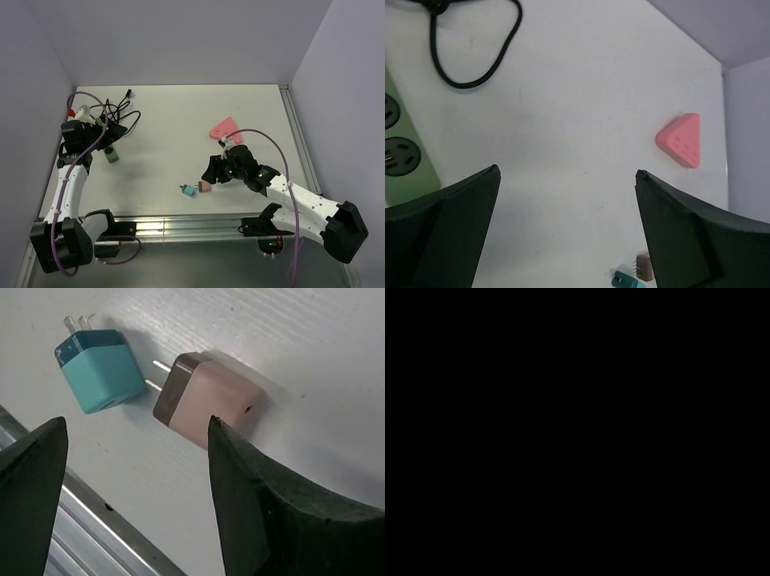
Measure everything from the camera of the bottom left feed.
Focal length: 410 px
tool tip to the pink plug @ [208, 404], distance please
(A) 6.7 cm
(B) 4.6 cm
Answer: (A)
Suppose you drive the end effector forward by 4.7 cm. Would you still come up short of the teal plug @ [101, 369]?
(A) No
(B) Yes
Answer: (B)
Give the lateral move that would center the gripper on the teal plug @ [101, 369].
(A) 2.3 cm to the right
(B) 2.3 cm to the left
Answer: (B)
